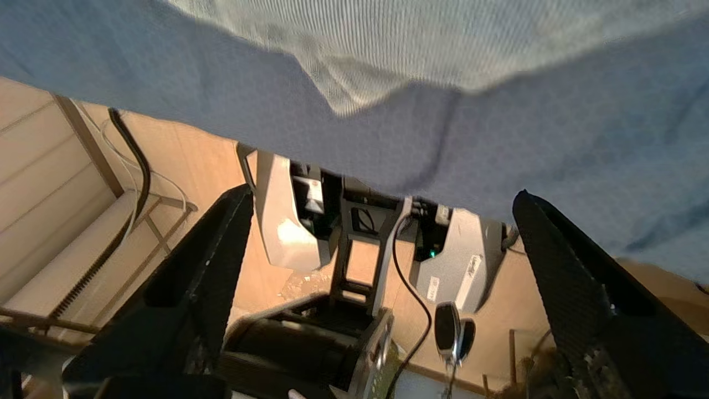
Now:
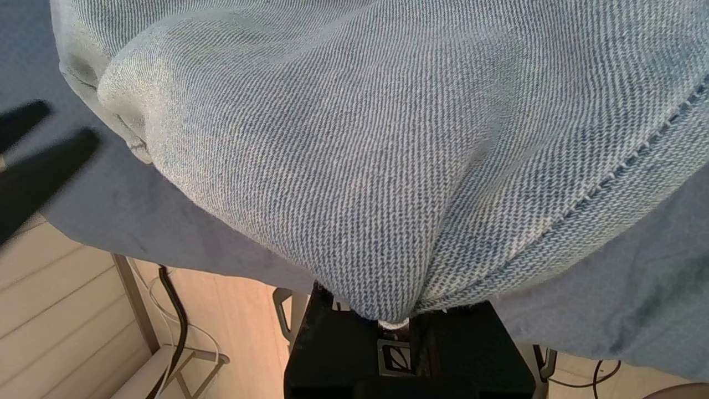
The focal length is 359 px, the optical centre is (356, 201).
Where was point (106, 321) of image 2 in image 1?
[57, 162]
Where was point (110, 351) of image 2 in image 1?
[69, 192]
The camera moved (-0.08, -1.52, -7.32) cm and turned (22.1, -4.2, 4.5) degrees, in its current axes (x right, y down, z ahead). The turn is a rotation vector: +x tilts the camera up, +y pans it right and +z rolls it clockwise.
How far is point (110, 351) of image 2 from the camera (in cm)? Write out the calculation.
In image 1: (69, 192)
Lens distortion: small
Without the rotation = (69, 192) rotated by (-22.1, 4.2, -4.5) degrees = (95, 356)
Shift in x = 95 - 110 = -15 px
Pixels from centre = 95 - 356 = -261 px
Depth = (focal length * move right - pixels from centre * move ahead) / shift = (359 * (-0.08) - (-261) * (-7.32)) / (-15) = (-28.72 - 1910.52) / (-15) = -1939.24 / (-15) = 129.3 cm
